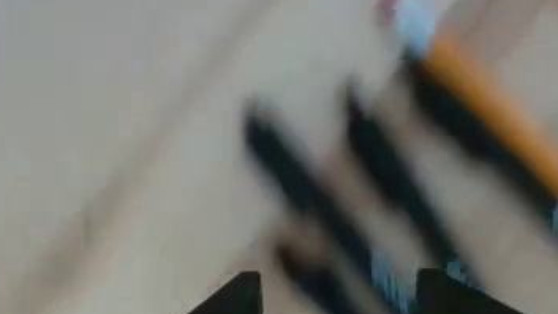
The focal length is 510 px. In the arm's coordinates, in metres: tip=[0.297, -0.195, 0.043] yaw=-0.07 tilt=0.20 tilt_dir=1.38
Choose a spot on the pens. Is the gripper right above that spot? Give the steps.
Pens: pixel (386, 280)
Where the gripper would land: (316, 235)
Offset right in the image ≈ 0.022 m
Offset up in the image ≈ -0.014 m
Image right, in the arm's axes = (cos(yaw), sin(yaw)) = (cos(-0.07), sin(-0.07)) = (0.998, -0.070)
Image up, in the arm's axes = (-sin(yaw), cos(yaw)) = (0.070, 0.998)
Move = offset right × image right + offset up × image up = 0.022 × (0.998, -0.070) + (-0.014) × (0.070, 0.998) = (0.021, -0.016) m
Target = tip + move = (0.297, -0.195) + (0.021, -0.016) = (0.318, -0.211) m
Distance to move = √(0.021² + (-0.016)²) = 0.026 m
Lined up (within 0.02 m)? 0.026 ≥ 0.02, so no
